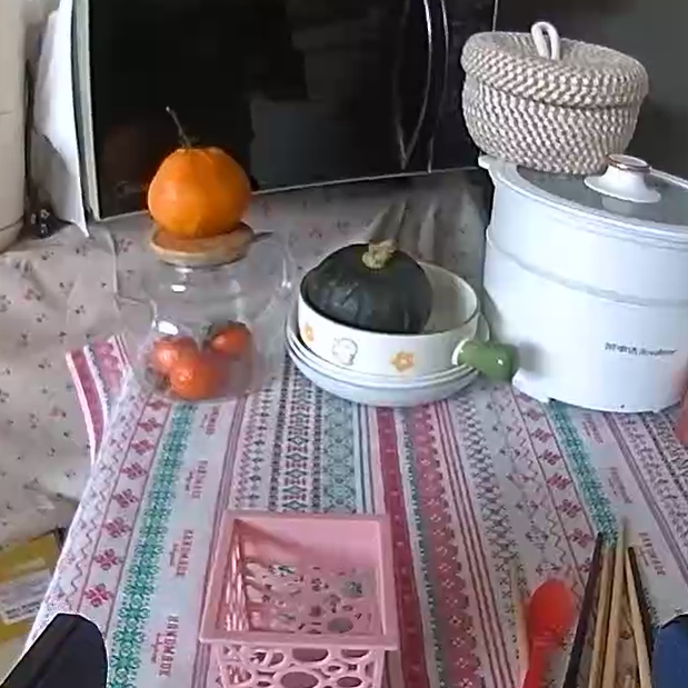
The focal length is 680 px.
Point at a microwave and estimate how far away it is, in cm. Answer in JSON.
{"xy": [308, 56], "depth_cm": 59.7}
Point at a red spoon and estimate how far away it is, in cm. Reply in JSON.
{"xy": [549, 608], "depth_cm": 39.9}
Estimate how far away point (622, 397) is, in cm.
56.2
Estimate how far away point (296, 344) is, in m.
0.57
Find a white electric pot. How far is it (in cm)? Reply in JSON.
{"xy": [605, 271], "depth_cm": 49.7}
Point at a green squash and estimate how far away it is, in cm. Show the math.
Pixel: (364, 287)
Endpoints: (302, 281), (431, 289)
Apparent size = sqrt((431 - 302)**2 + (289 - 281)**2) = 129 px
Real size ~ 10.7 cm
Distance from the camera = focal length * real size / apparent size = 680 * 10.7 / 129 = 56.4 cm
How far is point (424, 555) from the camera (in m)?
0.44
